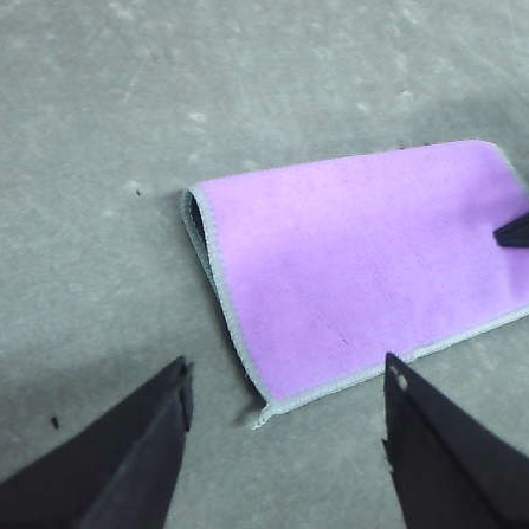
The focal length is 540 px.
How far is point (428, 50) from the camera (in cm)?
46.5
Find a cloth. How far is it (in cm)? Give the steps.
Pixel: (343, 262)
Opposite edges: (343, 158), (415, 356)
Span in pixels = sqrt((415 - 343)^2 + (356 - 158)^2) = 211 px
Physical span ≈ 12.8 cm
Depth = focal length * physical span / span in pixels = 540 * 12.8 / 211 = 32.8 cm
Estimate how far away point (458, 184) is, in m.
0.374
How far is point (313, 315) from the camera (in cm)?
29.2
